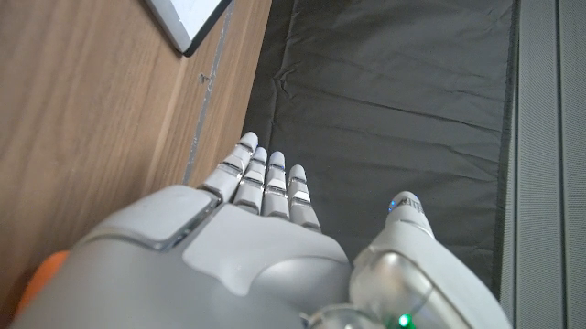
| the spot at pixel [459, 39] distance to camera (meters) | 0.684 |
| the whiteboard near [188, 23] distance to camera (meters) | 0.203 |
| the spot at pixel [273, 33] distance to camera (meters) | 0.604 |
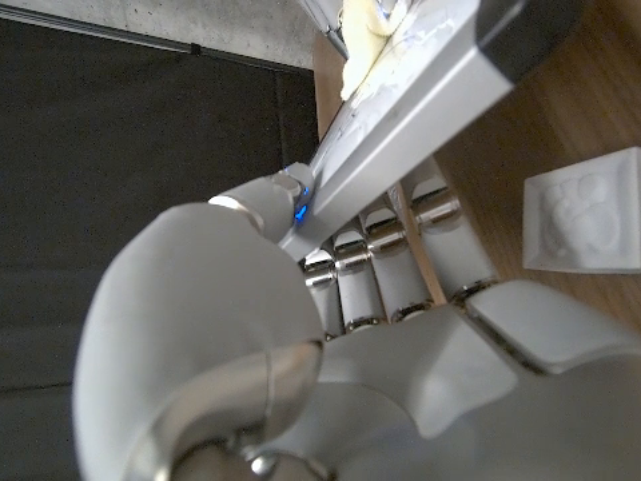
| the spot at pixel [266, 50] distance to camera (meters) | 0.876 |
| the spot at pixel [620, 34] distance to camera (meters) | 0.191 |
| the spot at pixel [118, 87] distance to camera (meters) | 0.687 |
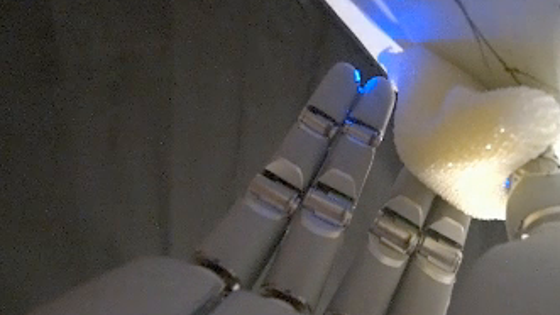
| the spot at pixel [119, 248] distance to camera (meters) | 0.574 |
| the spot at pixel [76, 212] distance to camera (meters) | 0.539 |
| the spot at pixel [242, 95] distance to camera (meters) | 0.554 |
